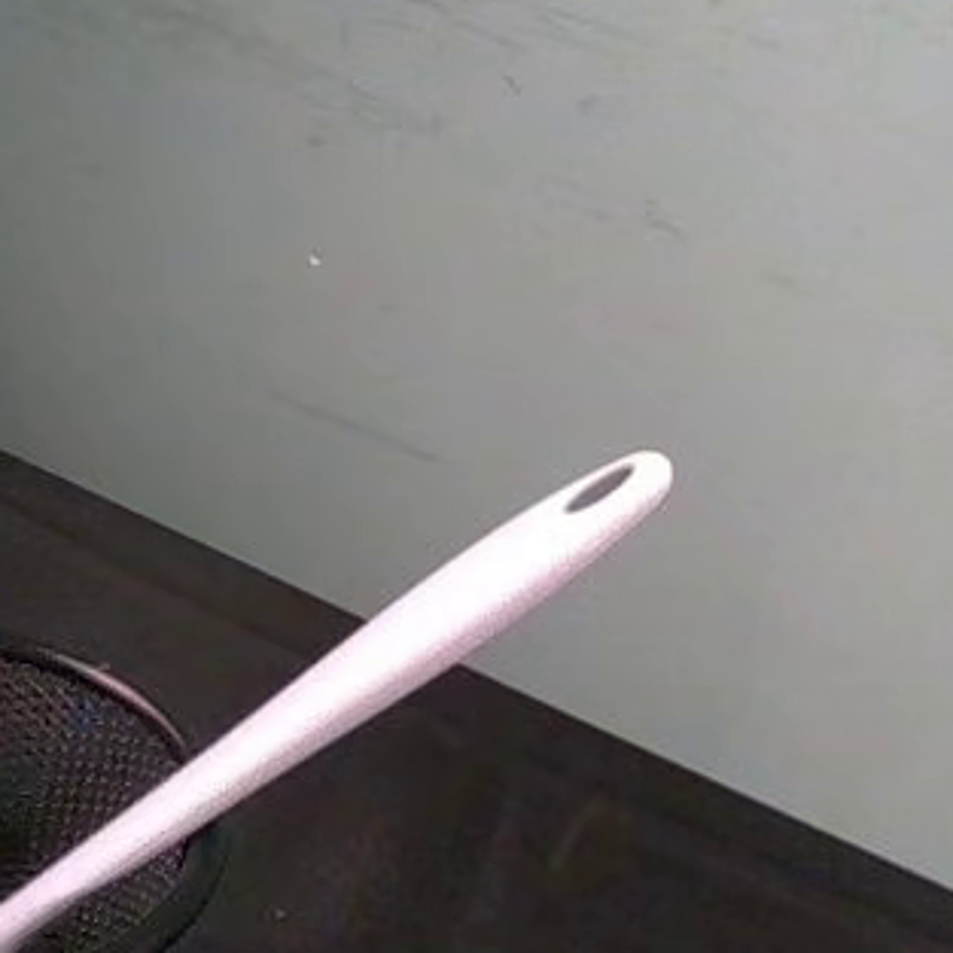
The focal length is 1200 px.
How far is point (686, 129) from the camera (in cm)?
64.7
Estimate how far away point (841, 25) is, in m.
0.607
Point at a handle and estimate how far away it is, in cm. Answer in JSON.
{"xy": [555, 540], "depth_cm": 17.8}
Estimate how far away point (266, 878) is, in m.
0.338
